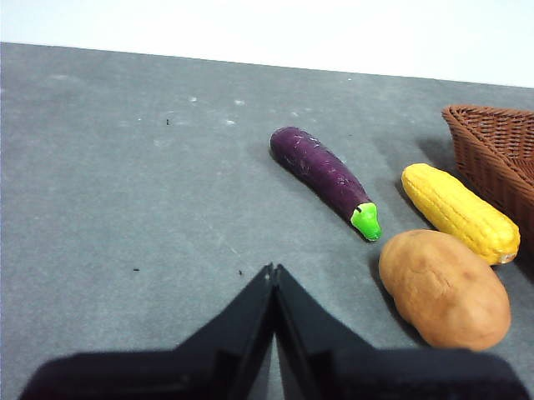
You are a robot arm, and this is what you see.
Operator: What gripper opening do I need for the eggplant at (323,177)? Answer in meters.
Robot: 0.04 m
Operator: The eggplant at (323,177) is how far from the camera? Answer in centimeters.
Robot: 35 cm
